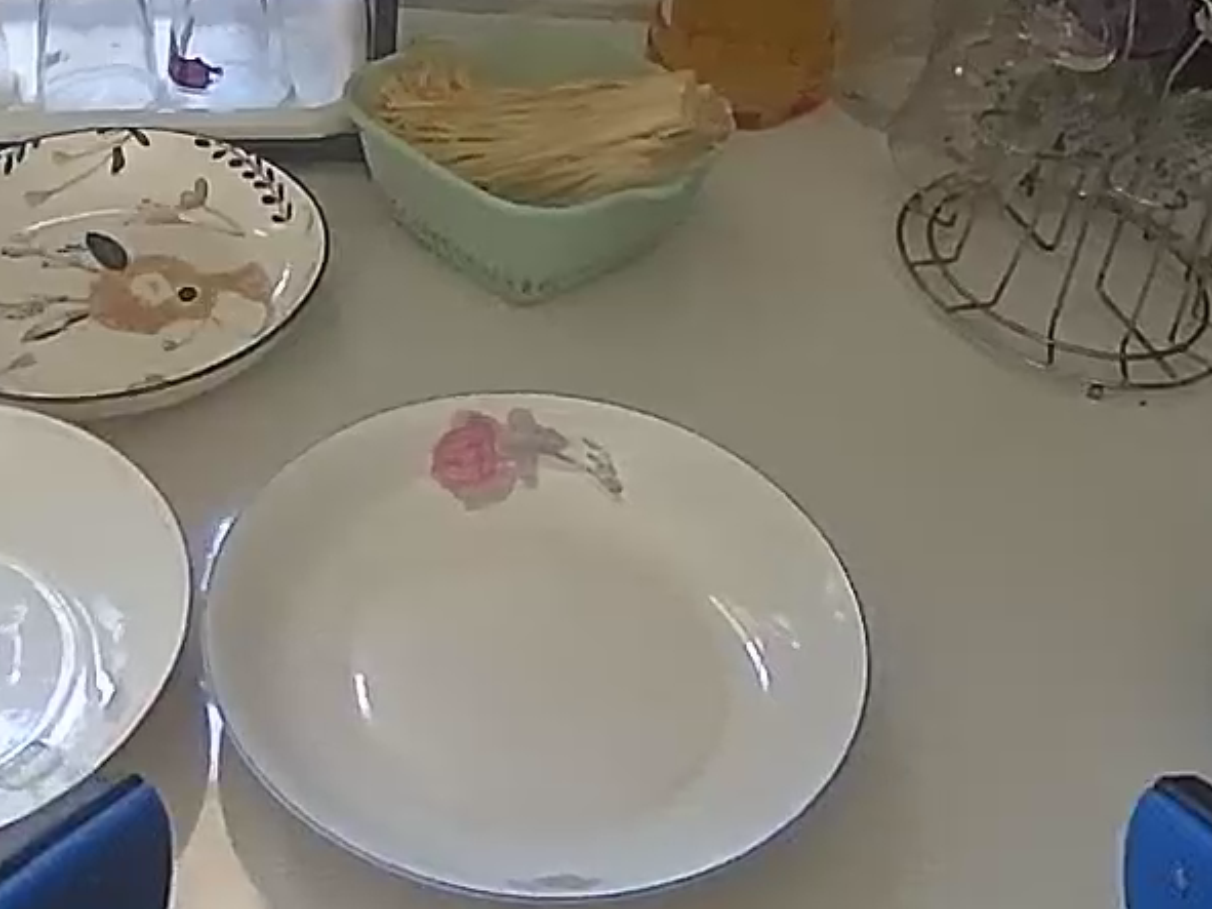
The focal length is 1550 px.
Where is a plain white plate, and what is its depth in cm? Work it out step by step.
Location: (534, 651)
Endpoints: (204, 649), (866, 649)
Apparent span = 866 - 204 = 662 px
Physical span ~ 20.2 cm
Depth = focal length * physical span / apparent span = 1550 * 20.2 / 662 = 47.3 cm
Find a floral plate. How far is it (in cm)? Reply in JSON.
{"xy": [91, 271], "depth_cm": 60.4}
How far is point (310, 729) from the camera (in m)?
0.449
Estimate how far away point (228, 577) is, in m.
0.462
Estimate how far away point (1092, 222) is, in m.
0.744
